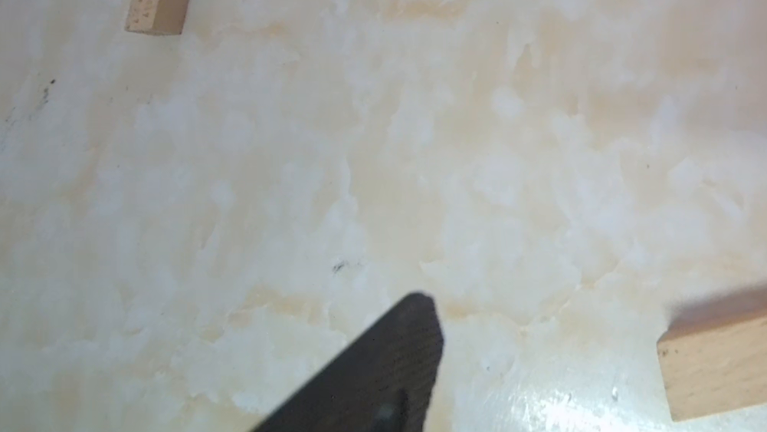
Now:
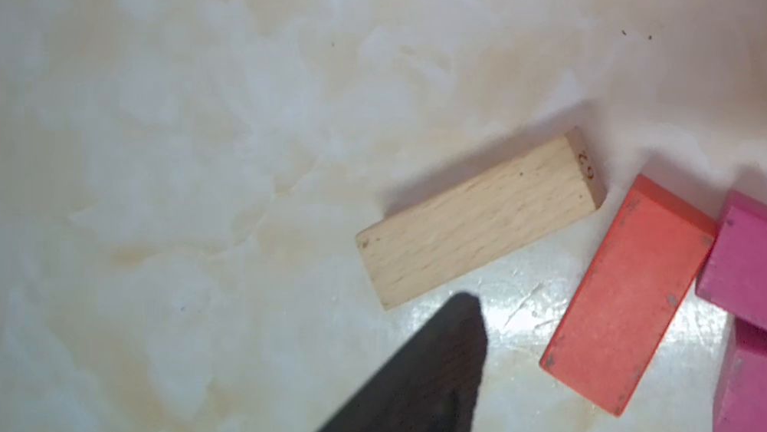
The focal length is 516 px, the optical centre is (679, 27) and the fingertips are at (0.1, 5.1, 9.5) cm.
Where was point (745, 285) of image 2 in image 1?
out of view
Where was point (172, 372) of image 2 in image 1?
[469, 424]
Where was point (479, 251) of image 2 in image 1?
[766, 387]
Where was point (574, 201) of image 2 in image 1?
out of view
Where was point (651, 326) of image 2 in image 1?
out of view
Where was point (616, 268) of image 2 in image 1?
out of view
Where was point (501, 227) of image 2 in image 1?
out of view
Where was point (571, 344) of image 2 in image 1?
out of view
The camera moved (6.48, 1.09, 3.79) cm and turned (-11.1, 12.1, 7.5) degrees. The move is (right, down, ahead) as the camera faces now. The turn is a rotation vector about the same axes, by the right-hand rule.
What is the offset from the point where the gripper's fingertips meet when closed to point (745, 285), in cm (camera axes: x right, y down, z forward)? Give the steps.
Match in image 1: out of view, so can't triangulate
Depth ≈ 15.6 cm
Right of the camera ≈ 2.0 cm
Down from the camera ≈ 7.3 cm
Offset = (right, down, depth) − fingertips = (2.0, 7.3, 15.6) − (0.1, 5.1, 9.5) = (1.9, 2.2, 6.1) cm
Would closing now pinch that exact spot? no
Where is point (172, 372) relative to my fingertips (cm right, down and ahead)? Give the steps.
Match in image 1: (469, 424)
Lens distortion: small
With the camera's turn undone = (469, 424) rotated by (11.1, -12.1, -7.5) degrees = (415, 342)
Shift in x = 415 − 172 = 243 px
Pixels from centre = 415 − 679 = -264 px
Depth = (focal length × move right − pixels from centre × move ahead) ÷ shift = (516 × 6.48 − (-264) × 3.79) ÷ 243 = (3343.68 − (-1000.56)) ÷ 243 = 4344.24 ÷ 243 = 17.9 cm
Right of the camera ≈ -17.7 cm
Down from the camera ≈ 11.2 cm
Offset = (right, down, depth) − fingertips = (-17.7, 11.2, 17.9) − (0.1, 5.1, 9.5) = (-17.8, 6.1, 8.4) cm
Would closing now pinch that exact spot? no
